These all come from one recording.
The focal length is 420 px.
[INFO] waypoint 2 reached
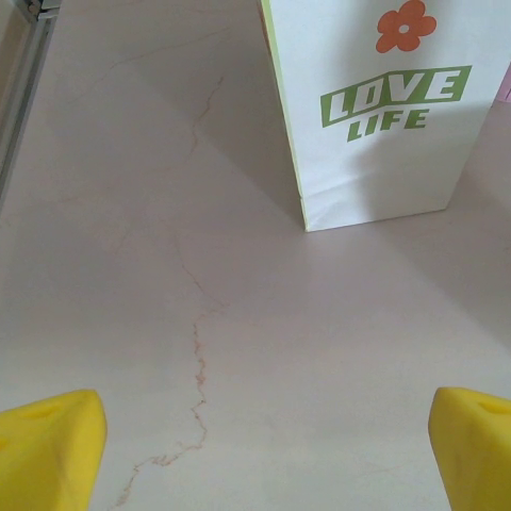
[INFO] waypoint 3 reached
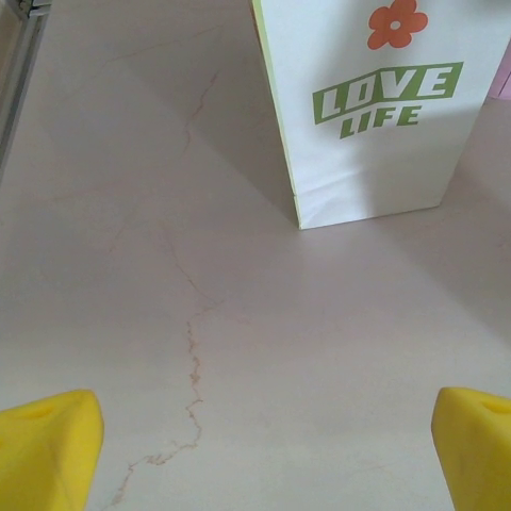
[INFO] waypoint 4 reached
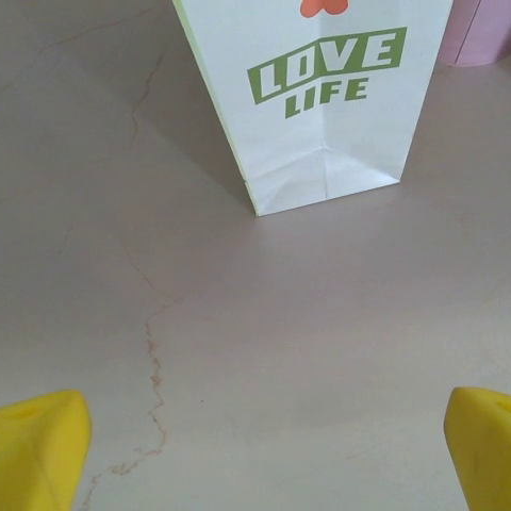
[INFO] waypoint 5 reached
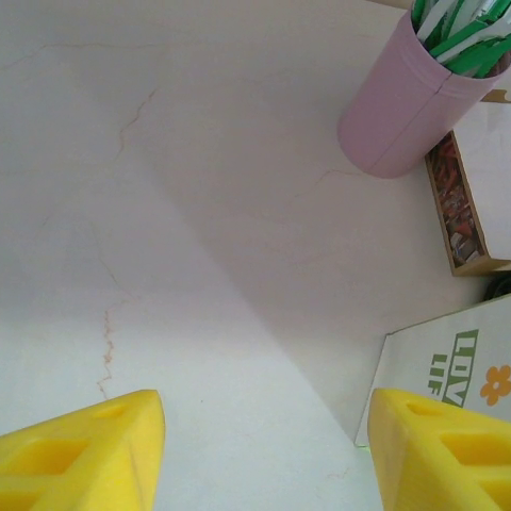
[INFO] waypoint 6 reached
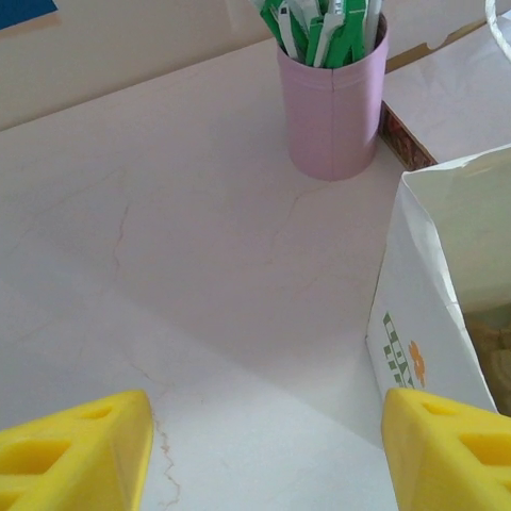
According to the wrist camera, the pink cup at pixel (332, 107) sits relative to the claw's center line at 0.026 m up.
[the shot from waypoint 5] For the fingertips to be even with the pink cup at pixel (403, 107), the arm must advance 0.338 m.
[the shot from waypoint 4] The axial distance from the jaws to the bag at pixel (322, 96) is 0.165 m.
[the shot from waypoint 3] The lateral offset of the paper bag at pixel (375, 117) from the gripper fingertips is 0.062 m right.
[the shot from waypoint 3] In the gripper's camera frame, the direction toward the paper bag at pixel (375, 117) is up.
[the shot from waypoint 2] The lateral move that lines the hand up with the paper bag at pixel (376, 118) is 0.062 m right.
